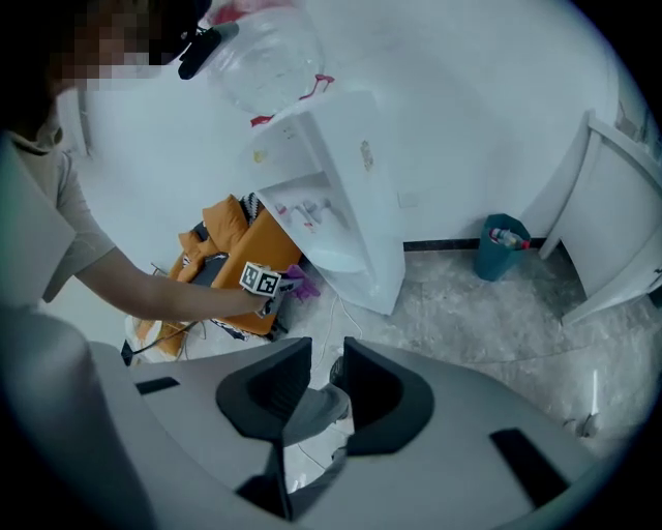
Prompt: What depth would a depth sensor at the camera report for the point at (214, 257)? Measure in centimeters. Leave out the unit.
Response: 113.7

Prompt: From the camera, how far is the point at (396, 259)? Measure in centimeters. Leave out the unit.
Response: 63.3

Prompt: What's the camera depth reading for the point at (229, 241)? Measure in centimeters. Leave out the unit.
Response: 86.0

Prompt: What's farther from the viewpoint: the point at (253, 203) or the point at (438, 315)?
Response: point at (253, 203)

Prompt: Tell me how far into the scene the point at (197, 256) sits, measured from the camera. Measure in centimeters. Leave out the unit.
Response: 122.2

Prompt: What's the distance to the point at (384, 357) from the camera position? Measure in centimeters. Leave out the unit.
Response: 7.7

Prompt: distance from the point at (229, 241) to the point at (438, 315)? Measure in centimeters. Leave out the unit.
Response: 123.6

